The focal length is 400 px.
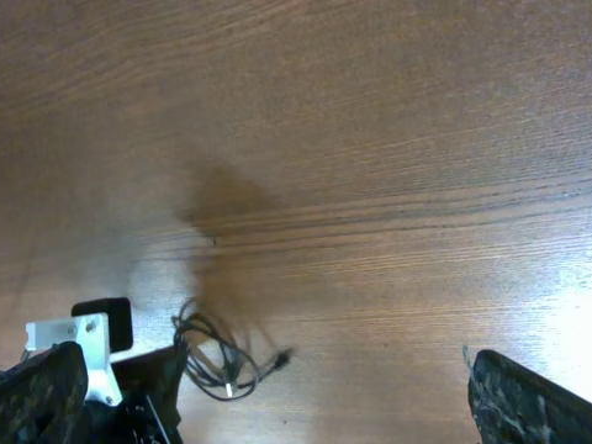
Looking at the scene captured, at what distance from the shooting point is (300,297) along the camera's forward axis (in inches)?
13.97

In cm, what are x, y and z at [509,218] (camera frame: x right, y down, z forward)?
(15.2, -0.2, 28.9)

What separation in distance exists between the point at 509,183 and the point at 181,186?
10.18 inches

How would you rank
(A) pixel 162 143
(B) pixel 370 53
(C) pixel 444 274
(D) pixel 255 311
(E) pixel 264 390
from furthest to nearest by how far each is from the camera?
(E) pixel 264 390
(D) pixel 255 311
(A) pixel 162 143
(C) pixel 444 274
(B) pixel 370 53

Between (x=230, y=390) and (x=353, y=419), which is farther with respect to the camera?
(x=230, y=390)

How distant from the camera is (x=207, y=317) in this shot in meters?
0.390

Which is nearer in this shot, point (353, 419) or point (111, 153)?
point (111, 153)

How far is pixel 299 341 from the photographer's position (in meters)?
0.370

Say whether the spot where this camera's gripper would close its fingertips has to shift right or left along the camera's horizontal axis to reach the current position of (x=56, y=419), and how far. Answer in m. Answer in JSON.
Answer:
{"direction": "left", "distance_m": 0.047}

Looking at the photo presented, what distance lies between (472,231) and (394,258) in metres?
0.061

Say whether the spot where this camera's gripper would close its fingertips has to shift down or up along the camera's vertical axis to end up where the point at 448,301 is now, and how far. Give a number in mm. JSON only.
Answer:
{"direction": "down", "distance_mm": 28}

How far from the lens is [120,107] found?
342mm

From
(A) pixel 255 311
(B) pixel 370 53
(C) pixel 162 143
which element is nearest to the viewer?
(B) pixel 370 53

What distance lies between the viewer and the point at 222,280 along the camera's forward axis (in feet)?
1.218

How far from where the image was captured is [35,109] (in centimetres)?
36.6

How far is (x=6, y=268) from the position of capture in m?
0.445

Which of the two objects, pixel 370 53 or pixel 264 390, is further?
pixel 264 390

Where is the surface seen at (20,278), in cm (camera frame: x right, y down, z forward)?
(-31.6, 6.4, 44.4)

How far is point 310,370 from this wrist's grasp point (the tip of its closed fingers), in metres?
0.302

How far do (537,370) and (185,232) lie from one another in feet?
1.029

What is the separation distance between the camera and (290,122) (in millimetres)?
308

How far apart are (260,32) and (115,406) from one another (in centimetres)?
29.2

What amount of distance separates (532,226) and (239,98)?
0.769 feet

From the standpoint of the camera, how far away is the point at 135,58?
12.76 inches

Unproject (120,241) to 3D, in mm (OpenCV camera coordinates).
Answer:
(-174, 19, 388)

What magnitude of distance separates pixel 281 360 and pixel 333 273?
11.0cm

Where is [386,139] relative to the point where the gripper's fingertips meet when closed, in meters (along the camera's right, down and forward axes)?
(0.069, -0.094, 0.199)
